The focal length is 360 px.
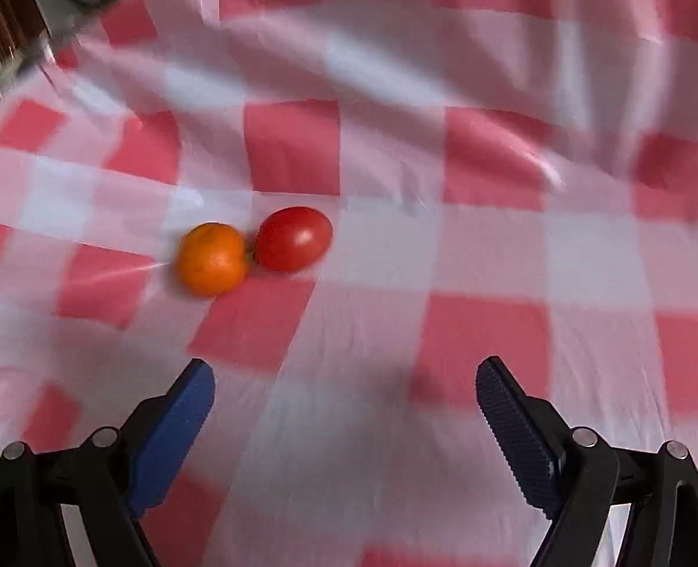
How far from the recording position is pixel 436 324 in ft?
0.504

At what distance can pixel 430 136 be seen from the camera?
0.171m

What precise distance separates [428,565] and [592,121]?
7.96 inches

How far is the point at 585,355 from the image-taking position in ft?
0.412

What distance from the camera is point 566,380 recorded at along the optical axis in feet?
0.401

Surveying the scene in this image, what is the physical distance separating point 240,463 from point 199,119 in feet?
0.632

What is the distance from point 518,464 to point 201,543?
4.75 inches

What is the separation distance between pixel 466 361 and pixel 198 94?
207 millimetres

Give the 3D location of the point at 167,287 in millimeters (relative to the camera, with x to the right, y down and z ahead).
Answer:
(-114, 3, 206)

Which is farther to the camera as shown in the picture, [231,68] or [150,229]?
[150,229]

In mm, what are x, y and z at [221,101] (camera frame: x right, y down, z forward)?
(-76, -106, 184)

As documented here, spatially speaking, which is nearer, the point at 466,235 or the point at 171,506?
the point at 171,506

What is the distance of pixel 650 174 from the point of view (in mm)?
143

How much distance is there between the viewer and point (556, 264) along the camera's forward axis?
15.6 cm

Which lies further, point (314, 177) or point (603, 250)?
point (314, 177)

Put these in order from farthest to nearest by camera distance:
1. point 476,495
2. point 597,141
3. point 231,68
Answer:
point 231,68 > point 597,141 > point 476,495

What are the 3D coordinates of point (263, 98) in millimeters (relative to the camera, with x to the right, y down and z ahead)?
(-48, -103, 179)

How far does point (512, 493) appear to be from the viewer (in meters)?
0.102

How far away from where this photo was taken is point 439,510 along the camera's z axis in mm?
104

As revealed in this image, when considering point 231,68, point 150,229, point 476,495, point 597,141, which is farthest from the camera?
point 150,229

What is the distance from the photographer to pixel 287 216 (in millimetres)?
178

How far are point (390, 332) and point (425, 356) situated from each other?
0.064 ft

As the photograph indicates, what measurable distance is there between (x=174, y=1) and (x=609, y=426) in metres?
0.293
